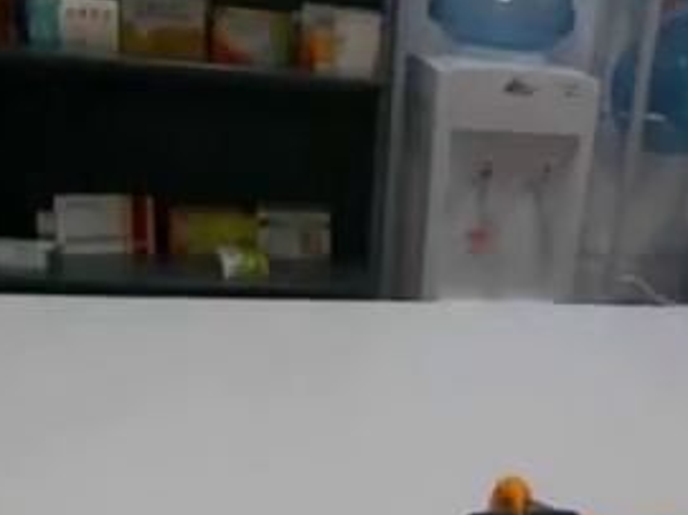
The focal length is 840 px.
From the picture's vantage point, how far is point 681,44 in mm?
1486

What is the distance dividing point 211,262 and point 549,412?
128.5 cm

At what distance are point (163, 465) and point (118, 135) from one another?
1425 millimetres

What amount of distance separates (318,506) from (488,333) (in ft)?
0.749

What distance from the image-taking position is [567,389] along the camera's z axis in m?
0.482

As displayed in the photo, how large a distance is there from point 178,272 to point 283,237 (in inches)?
8.67

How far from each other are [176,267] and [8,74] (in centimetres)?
47.1

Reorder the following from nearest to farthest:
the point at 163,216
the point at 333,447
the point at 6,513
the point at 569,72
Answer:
the point at 6,513 < the point at 333,447 < the point at 569,72 < the point at 163,216

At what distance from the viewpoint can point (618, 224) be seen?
158.3 centimetres

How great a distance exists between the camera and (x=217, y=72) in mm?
1501

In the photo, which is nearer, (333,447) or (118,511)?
(118,511)

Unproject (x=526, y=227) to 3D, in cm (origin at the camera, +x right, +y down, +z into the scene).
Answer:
(33.9, -5.5, 151.9)

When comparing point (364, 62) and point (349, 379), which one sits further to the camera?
point (364, 62)

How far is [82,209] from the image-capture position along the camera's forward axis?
66.39 inches

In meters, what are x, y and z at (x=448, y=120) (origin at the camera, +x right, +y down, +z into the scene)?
(0.179, -0.228, 1.416)

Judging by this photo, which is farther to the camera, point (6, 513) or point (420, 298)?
point (420, 298)

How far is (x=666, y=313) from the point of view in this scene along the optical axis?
609 millimetres

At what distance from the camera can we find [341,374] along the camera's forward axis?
1.621ft

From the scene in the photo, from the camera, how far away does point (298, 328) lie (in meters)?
0.554

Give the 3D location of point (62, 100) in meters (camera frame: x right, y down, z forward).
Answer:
(-0.525, -0.294, 1.717)

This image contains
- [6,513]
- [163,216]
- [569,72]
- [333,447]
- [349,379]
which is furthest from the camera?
[163,216]

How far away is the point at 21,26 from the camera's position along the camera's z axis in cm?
163.8

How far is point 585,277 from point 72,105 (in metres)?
1.125
